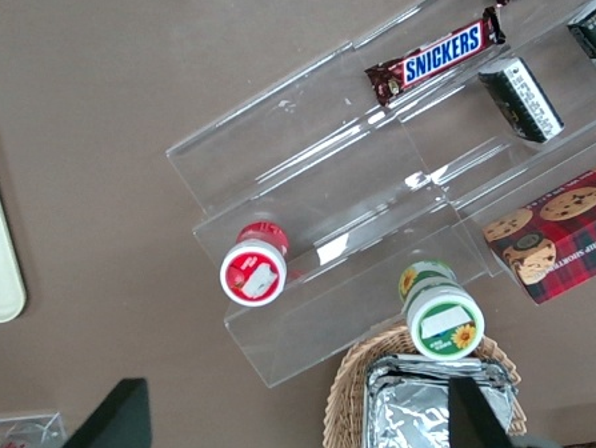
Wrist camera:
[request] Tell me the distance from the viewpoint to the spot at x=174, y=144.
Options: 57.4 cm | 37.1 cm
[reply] 57.4 cm
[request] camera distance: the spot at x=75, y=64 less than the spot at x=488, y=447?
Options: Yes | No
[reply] No
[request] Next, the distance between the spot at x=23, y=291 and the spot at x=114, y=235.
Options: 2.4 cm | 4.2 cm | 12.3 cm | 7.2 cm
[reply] 12.3 cm
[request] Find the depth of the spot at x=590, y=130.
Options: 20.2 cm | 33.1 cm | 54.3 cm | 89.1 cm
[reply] 54.3 cm
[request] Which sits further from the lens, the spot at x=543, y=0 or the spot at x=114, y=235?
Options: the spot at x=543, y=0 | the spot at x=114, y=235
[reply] the spot at x=114, y=235
